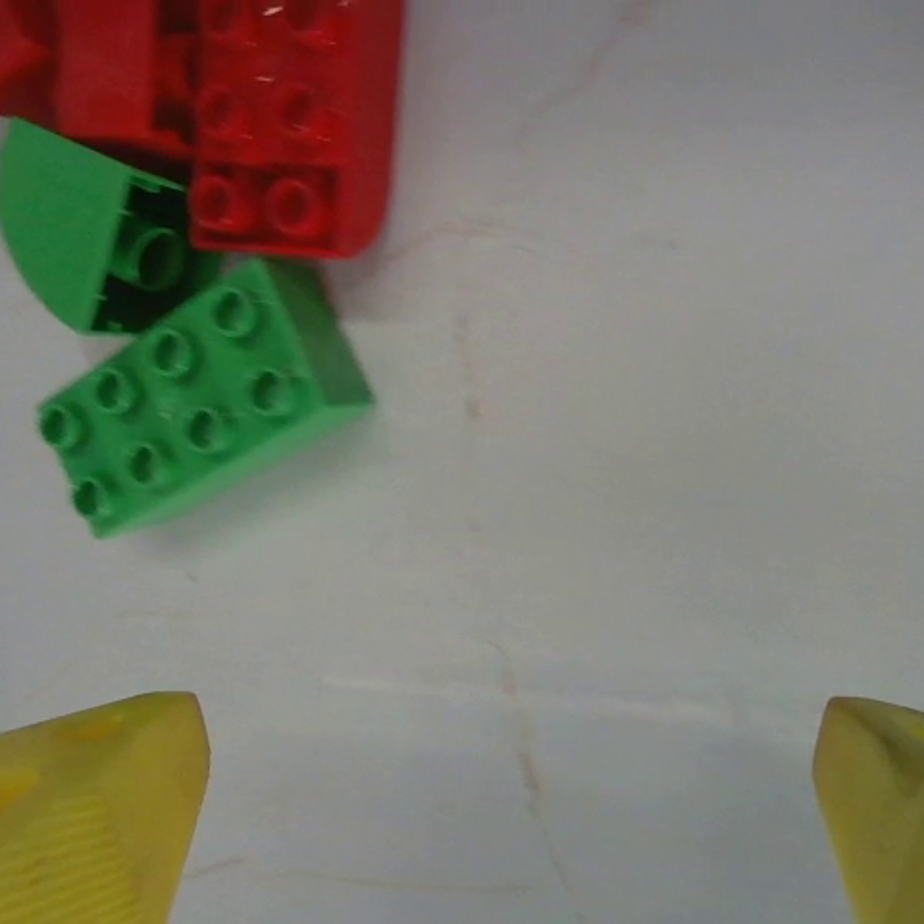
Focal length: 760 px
Cutting the print down the middle and keeping only the left piece, would you still have most of the red bricks at (285, 135)?
yes
In standard image coordinates, where y grows downward, which of the green brick at (201, 416) or the red bricks at (285, 135) has the smaller y value?
the red bricks
Which way should the gripper drift, right or left, to steer clear of the red bricks at (285, 135)?
right
